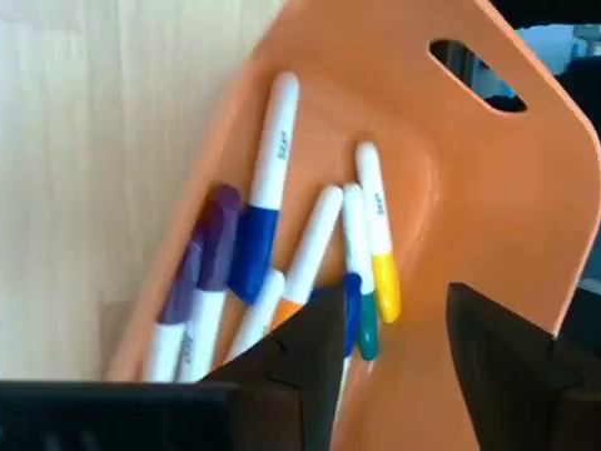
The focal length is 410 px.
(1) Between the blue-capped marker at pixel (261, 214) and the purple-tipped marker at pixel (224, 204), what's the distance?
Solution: 0.013m
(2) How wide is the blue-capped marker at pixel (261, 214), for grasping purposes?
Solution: 0.012m
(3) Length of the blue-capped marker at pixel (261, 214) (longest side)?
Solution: 0.087m
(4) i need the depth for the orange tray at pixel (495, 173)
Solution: 0.176m
